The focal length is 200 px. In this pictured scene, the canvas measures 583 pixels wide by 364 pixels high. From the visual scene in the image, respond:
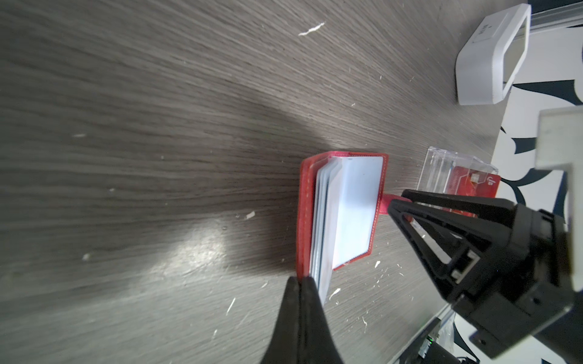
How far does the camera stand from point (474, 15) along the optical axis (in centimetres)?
28.1

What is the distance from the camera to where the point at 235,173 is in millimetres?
113

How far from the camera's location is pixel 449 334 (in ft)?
1.988

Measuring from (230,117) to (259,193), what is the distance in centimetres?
4.5

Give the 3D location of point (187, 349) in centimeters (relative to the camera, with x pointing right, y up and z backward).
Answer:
(-6.0, -9.1, -11.5)

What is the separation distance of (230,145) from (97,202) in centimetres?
5.8

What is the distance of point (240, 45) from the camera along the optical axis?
0.331 ft

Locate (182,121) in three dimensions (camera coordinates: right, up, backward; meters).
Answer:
(-0.050, 0.024, -0.093)

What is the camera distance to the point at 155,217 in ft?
0.306

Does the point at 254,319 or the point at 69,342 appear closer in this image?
the point at 69,342

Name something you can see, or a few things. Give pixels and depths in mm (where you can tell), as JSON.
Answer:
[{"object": "clear acrylic stand", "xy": [441, 167]}, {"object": "red card", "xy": [466, 189], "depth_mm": 271}]

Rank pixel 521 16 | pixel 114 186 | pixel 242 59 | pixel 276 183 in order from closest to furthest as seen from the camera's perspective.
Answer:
pixel 114 186, pixel 242 59, pixel 276 183, pixel 521 16

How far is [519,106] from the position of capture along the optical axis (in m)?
0.562

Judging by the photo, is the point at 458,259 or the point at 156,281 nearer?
the point at 156,281

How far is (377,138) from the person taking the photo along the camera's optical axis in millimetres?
189

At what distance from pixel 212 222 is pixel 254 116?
5.9cm

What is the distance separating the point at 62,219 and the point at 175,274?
50 mm

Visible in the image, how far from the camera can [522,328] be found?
0.365ft
